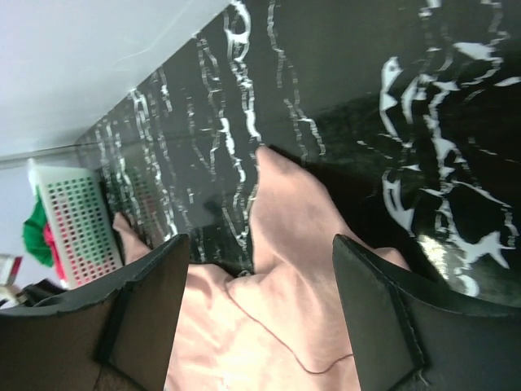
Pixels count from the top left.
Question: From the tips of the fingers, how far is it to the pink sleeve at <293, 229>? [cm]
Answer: About 4.4 cm

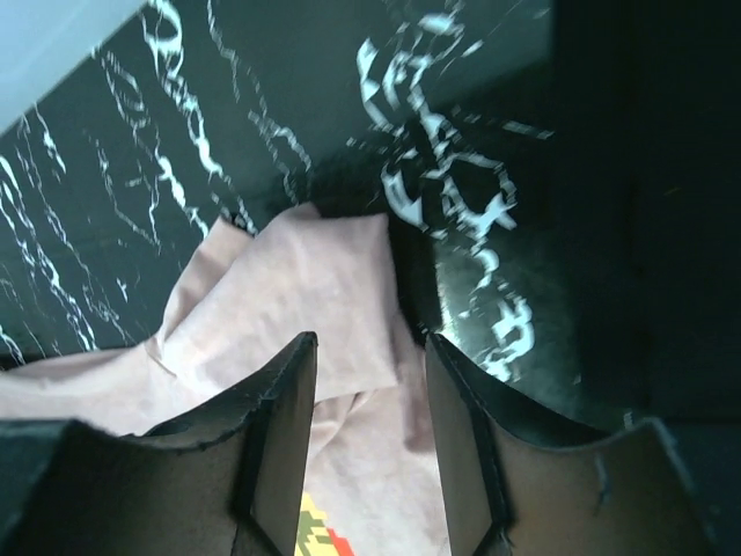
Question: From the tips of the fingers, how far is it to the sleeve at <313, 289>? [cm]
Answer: About 5.6 cm

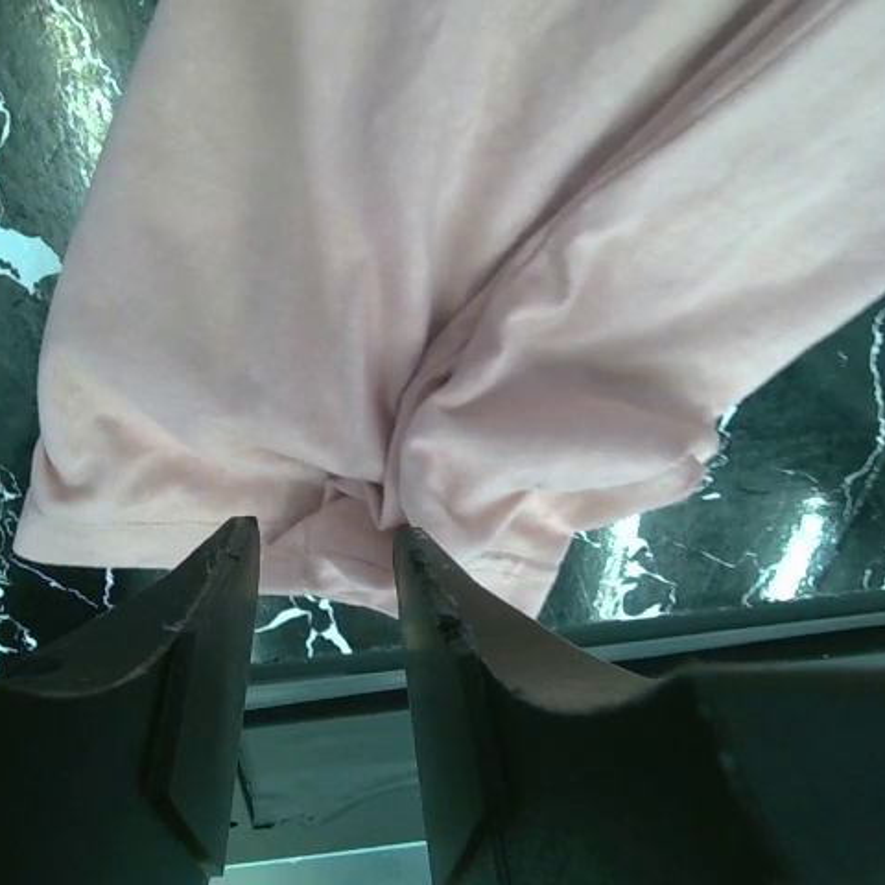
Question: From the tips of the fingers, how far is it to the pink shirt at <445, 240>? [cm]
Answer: About 8.1 cm

